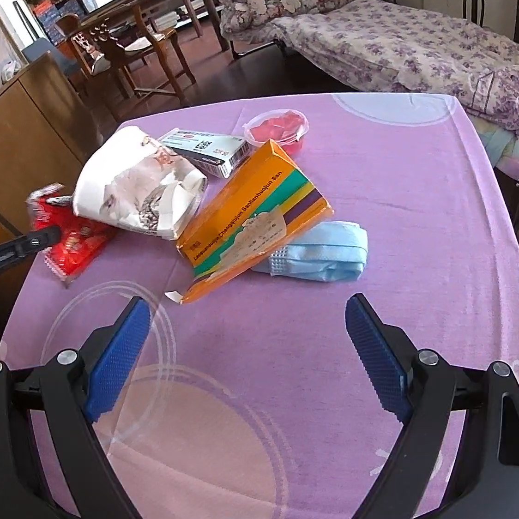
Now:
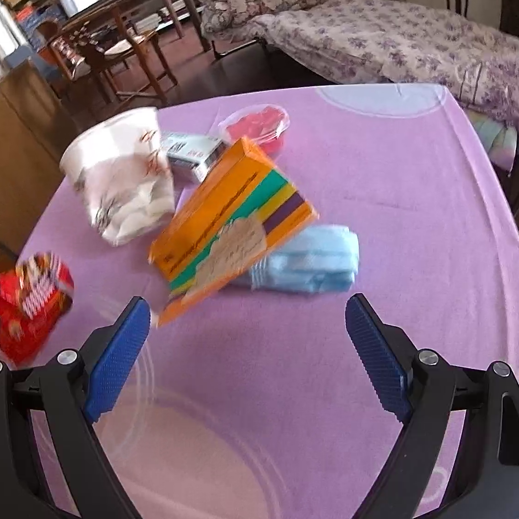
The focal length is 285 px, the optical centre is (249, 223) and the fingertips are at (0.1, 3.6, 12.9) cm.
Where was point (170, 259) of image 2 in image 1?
[197, 247]
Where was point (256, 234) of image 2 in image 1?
[277, 226]
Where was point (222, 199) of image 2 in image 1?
[248, 194]
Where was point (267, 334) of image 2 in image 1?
[283, 317]
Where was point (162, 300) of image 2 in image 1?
[186, 283]
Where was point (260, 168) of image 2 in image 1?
[284, 167]
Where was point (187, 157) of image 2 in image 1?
[212, 155]
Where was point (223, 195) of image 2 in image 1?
[249, 191]
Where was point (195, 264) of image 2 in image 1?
[220, 252]
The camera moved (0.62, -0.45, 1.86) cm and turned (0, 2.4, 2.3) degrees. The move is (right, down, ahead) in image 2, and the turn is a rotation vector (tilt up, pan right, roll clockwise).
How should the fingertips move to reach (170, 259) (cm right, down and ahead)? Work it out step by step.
Match in image 1: (197, 247)
Lens distortion: too large to triangulate
Estimated depth ≈ 18.0 cm
Right of the camera ≈ -5.1 cm
Down from the camera ≈ 2.4 cm
From the fingertips = (right, down, depth) - fingertips = (-5.1, 2.4, 18.0) - (0.1, 3.6, 12.9) = (-5.2, -1.2, 5.1) cm
Between the fingers? no
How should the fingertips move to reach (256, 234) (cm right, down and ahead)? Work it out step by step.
Match in image 1: (277, 226)
Lens distortion: small
Without the rotation = (277, 226) rotated by (0, -2.4, -2.3) degrees = (265, 225)
Disparity in x = 265 - 256 = 9 px, too small to triangulate
Estimated depth ≈ 13.9 cm
Right of the camera = (x - centre x) × depth / focal length = (256 - 249) × 13.9 / 285 = 0.3 cm
Down from the camera = (y - centre y) × depth / focal length = (234 - 223) × 13.9 / 285 = 0.5 cm
From the fingertips = (right, down, depth) - fingertips = (0.3, 0.5, 13.9) - (0.1, 3.6, 12.9) = (0.2, -3.1, 1.0) cm
Between the fingers? no
